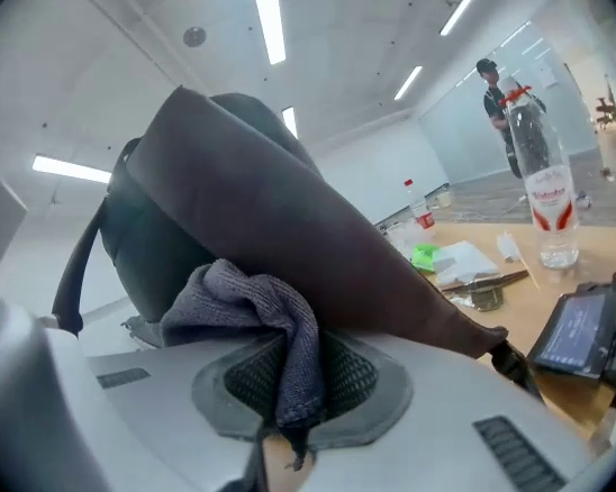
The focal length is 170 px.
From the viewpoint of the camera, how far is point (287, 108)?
7.420 feet

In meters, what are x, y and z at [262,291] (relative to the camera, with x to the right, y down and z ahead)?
(-0.025, 0.025, 0.091)

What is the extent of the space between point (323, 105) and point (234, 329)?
524.2 centimetres

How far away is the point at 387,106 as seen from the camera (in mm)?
3819

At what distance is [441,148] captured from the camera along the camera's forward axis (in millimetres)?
3784

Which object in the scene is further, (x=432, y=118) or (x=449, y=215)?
(x=432, y=118)

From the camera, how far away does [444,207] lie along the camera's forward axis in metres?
2.97

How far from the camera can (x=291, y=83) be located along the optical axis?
2.56 meters

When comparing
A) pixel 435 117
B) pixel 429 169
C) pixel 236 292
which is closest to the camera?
pixel 236 292

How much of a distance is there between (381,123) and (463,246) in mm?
5492

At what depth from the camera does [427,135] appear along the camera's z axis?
3.94 m

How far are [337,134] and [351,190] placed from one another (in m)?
1.61

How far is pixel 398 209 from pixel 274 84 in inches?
172.39

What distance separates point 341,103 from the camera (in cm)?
393.4

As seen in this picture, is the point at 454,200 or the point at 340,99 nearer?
the point at 454,200

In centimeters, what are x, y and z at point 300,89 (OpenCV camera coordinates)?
(-14.8, -334.2, 281.3)

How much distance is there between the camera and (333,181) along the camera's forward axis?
4.53 metres

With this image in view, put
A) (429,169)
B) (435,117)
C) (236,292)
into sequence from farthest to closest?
1. (429,169)
2. (435,117)
3. (236,292)

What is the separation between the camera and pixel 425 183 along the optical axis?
4.33 meters

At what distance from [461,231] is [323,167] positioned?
4580 millimetres

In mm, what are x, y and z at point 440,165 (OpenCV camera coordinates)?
(4127, -2456, 4193)

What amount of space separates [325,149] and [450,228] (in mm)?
4734
